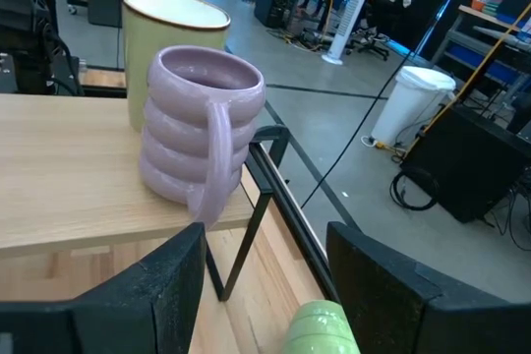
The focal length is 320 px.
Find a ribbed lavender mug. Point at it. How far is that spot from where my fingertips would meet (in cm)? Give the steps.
Where the fingertips would meet: pixel (270, 232), depth ≈ 10.9 cm
Ribbed lavender mug: pixel (204, 106), depth ≈ 20.2 cm
Forward = object depth − fingertip depth = 20.2 − 10.9 = 9.3 cm
Right of the fingertips ≈ -3.3 cm
Down from the fingertips ≈ -6.3 cm
Straight-line distance = √(forward² + right² + down²) = √(9.3² + (-3.3)² + (-6.3)²) = 11.7 cm
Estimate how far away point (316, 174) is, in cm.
219.1
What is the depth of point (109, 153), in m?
0.290
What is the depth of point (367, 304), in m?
0.080
